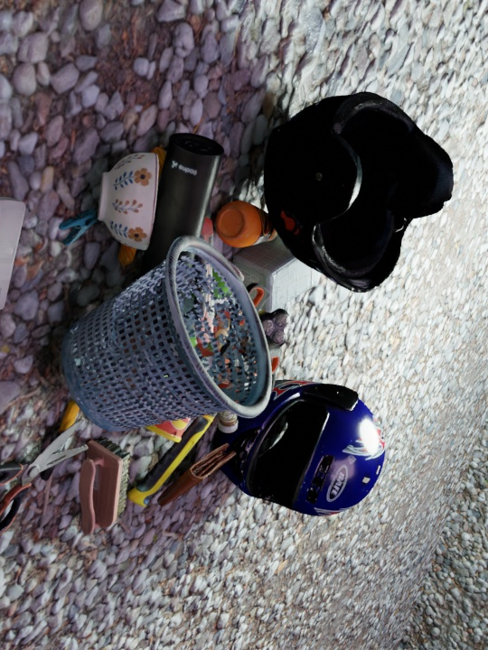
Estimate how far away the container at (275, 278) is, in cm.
129.3
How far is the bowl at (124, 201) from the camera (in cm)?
96.6
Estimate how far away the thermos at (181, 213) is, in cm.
105.8
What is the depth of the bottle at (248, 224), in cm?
122.6
